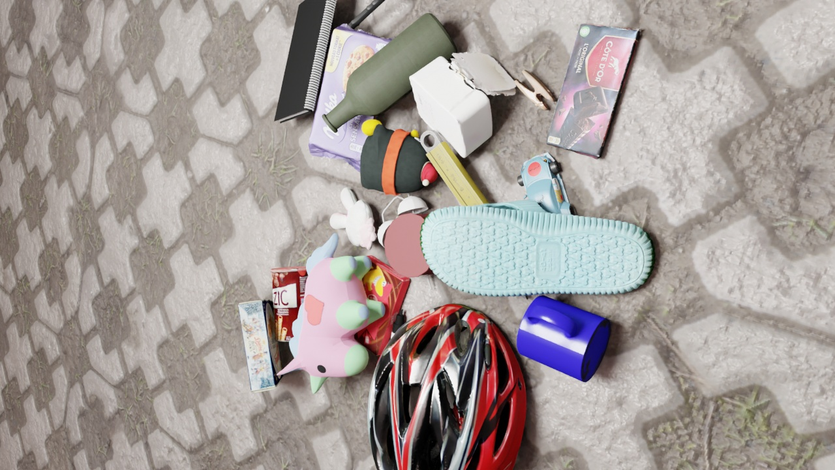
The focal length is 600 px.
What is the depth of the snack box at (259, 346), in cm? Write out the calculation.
Edges: (254, 300), (267, 390)
Actual size ≈ 15.6 cm
Apparent size = √((267 − 254)² + (390 − 300)²) = 91 px
Depth = focal length × actual size / apparent size = 600 × 15.6 / 91 = 102.9 cm
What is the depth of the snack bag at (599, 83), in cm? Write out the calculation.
Edges: (611, 26), (574, 152)
Actual size ≈ 15.8 cm
Apparent size = √((611 − 574)² + (152 − 26)²) = 131 px
Depth = focal length × actual size / apparent size = 600 × 15.8 / 131 = 72.4 cm
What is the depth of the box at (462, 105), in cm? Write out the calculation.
Edges: (429, 62), (491, 137)
Actual size ≈ 12.8 cm
Apparent size = √((491 − 429)² + (137 − 62)²) = 97 px
Depth = focal length × actual size / apparent size = 600 × 12.8 / 97 = 79.2 cm
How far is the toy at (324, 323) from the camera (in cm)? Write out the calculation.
Edges: (350, 255), (315, 392)
Actual size ≈ 21.7 cm
Apparent size = √((350 − 315)² + (392 − 255)²) = 141 px
Depth = focal length × actual size / apparent size = 600 × 21.7 / 141 = 92.3 cm
